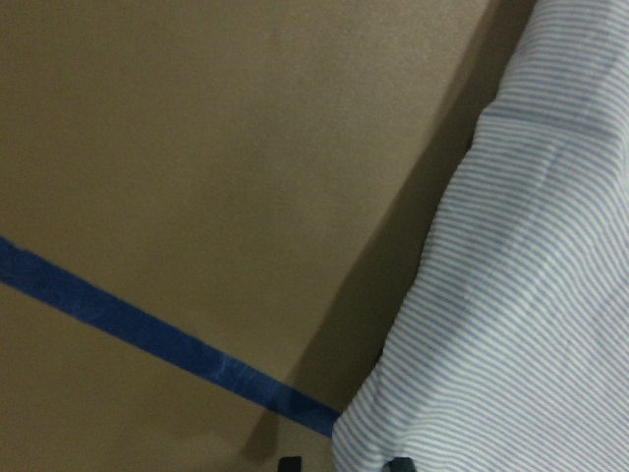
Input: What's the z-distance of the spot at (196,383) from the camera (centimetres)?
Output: 14.7
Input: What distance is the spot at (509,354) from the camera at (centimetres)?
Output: 16.9
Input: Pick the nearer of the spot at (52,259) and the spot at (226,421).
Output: spot at (52,259)
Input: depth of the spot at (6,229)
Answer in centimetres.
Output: 11.8
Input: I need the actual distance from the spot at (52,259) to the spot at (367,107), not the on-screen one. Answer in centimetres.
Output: 10.4
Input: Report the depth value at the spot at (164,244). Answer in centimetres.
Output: 13.5
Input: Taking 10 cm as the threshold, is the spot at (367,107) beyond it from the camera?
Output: yes
